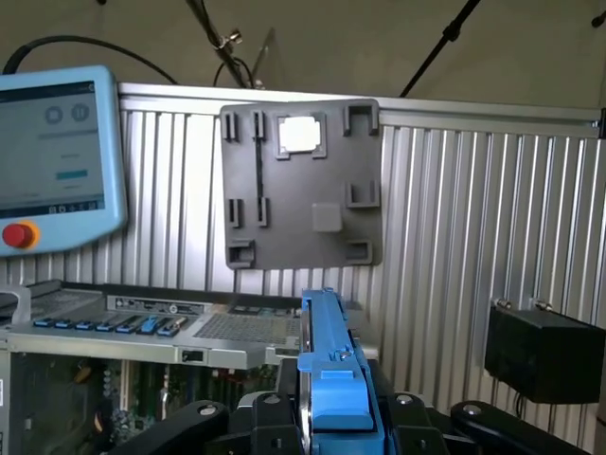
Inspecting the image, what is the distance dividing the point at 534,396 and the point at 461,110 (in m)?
0.35

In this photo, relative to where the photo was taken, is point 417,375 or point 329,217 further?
point 417,375

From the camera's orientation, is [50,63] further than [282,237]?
Yes

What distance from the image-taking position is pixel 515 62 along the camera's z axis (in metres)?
1.28

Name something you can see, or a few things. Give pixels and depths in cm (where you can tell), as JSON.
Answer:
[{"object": "silver chip", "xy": [300, 133], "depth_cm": 47.2}, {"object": "teach pendant", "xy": [57, 153], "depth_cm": 46.8}, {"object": "grey fixture plate", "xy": [303, 181], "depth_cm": 48.7}, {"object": "disk", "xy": [331, 360]}]

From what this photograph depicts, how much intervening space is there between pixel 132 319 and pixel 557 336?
1.578ft

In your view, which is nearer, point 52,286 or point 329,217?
point 329,217

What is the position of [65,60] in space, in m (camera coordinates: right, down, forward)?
(-0.851, -0.618, 1.326)

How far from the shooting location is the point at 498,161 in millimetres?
486

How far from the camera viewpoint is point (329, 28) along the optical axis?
4.233 feet

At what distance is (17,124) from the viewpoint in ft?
1.55

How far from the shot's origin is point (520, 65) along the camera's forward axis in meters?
1.28

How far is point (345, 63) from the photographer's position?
1293 mm

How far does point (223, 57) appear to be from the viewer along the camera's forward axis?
2.275 feet

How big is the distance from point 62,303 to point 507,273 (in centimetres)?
56.0

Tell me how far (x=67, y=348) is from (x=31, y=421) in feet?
0.37

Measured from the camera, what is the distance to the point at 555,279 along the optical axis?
488 mm

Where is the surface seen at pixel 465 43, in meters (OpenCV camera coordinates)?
(0.568, -0.657, 1.284)
